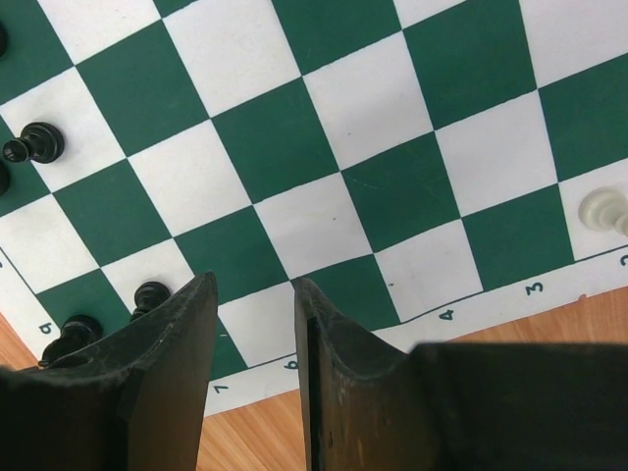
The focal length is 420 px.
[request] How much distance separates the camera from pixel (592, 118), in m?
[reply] ~0.160 m
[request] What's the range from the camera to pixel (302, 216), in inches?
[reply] ~6.7 in
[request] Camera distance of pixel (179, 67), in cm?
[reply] ~14.6 cm
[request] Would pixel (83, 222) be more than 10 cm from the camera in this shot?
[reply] yes
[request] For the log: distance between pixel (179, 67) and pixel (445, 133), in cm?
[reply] ~10.0 cm
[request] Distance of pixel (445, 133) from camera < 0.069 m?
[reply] no
